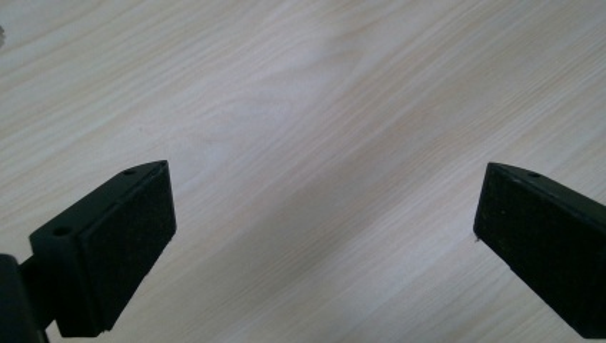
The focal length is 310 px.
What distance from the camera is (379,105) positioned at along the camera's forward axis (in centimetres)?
19.5

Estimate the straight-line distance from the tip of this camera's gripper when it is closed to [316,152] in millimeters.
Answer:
78

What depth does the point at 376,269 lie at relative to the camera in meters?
0.175

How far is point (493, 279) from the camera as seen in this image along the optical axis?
0.176 m

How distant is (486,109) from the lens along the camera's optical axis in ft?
0.644

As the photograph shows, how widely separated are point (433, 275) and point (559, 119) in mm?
131

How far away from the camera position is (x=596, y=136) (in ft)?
0.639

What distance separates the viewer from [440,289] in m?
0.174

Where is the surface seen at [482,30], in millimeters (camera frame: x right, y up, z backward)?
(122, 95, -207)

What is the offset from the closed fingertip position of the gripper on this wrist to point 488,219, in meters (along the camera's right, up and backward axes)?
(0.043, -0.007, 0.023)

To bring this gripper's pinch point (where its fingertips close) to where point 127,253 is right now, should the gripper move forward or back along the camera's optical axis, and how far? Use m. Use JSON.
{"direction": "back", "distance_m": 0.042}

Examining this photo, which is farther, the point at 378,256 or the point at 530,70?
the point at 530,70

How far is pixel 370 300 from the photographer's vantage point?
17.2cm

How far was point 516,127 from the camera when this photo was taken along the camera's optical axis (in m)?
0.194

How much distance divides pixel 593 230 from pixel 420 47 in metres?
0.171

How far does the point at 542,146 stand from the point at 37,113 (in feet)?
1.028

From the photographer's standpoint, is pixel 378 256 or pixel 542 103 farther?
pixel 542 103

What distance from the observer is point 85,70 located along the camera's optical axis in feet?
0.637

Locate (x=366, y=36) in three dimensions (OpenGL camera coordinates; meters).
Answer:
(0.043, 0.089, -0.204)

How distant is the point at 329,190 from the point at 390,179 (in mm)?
38

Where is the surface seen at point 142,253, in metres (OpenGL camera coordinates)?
(-0.040, -0.021, -0.077)

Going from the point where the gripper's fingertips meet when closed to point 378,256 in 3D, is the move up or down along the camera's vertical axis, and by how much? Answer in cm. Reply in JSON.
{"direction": "down", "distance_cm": 4.2}

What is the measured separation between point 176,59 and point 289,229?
13.0 centimetres

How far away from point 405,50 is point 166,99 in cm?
15.6

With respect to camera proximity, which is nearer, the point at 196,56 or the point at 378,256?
the point at 378,256
